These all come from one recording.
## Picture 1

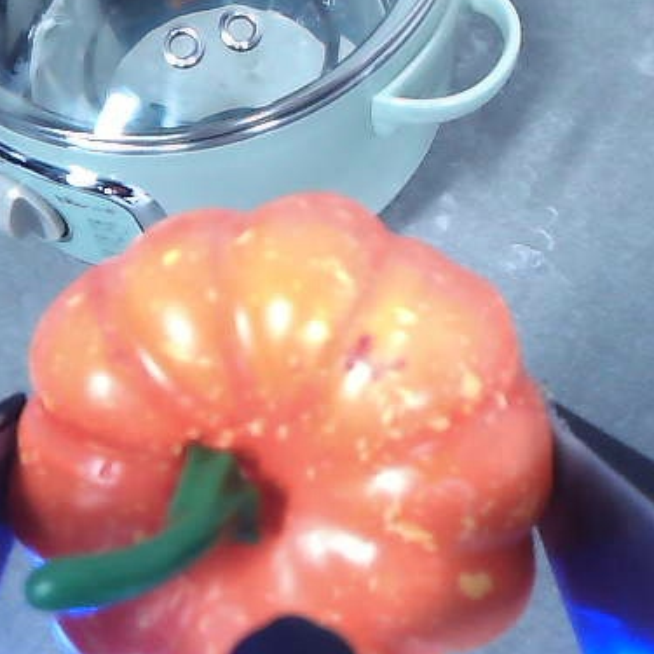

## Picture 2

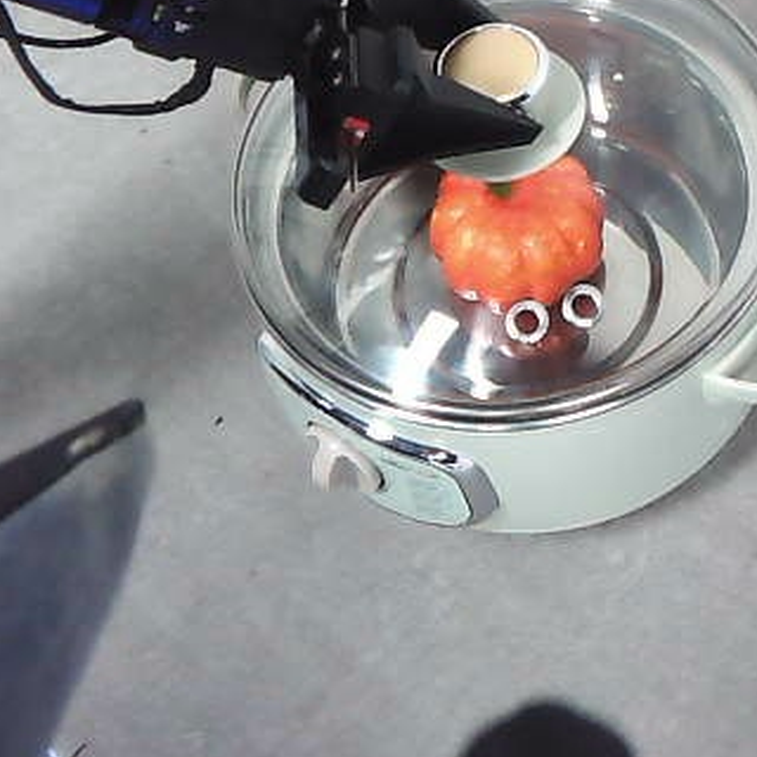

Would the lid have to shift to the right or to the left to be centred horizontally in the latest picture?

left

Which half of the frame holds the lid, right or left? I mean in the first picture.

left

